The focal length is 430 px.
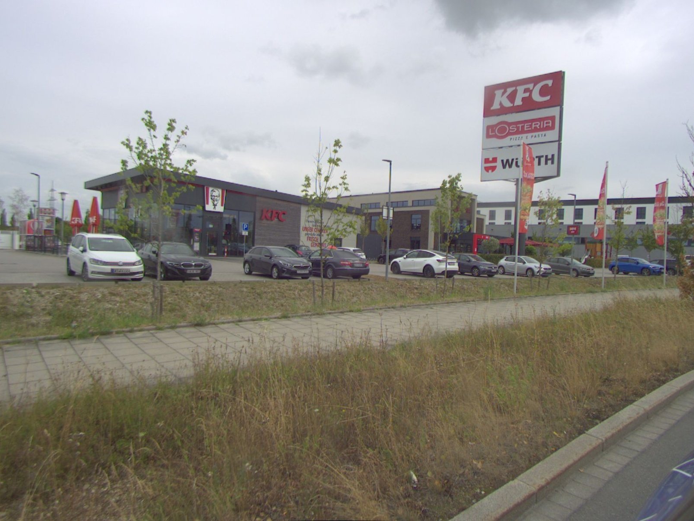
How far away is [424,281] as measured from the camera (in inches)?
904

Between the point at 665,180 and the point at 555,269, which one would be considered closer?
the point at 665,180

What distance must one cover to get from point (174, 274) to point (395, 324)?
10500 millimetres

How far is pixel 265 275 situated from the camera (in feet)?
66.9

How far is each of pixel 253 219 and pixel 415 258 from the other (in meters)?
18.7

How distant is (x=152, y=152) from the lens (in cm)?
1067

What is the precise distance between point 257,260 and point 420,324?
1345 cm

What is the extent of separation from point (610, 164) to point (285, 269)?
59.8 feet

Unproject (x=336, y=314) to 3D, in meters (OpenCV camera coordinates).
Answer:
(-0.21, 1.06, 8.81)

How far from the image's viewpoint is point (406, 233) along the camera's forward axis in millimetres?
58349

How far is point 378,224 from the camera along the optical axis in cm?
4552

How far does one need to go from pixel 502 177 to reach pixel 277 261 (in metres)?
36.1

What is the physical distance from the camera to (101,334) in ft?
20.4

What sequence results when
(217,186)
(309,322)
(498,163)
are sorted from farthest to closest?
(498,163)
(217,186)
(309,322)

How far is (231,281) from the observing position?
1669 cm

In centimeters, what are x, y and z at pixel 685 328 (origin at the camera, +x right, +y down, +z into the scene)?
(631, 122, 813)

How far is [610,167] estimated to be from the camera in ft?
80.0

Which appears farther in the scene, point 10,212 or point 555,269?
point 10,212

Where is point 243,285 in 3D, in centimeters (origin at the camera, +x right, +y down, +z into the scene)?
(-394, 90, 1630)

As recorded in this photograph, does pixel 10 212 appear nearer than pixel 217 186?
No

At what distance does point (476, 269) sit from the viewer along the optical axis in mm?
28477

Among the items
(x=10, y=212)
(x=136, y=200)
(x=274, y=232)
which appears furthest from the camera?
(x=10, y=212)

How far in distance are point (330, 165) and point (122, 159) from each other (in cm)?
604
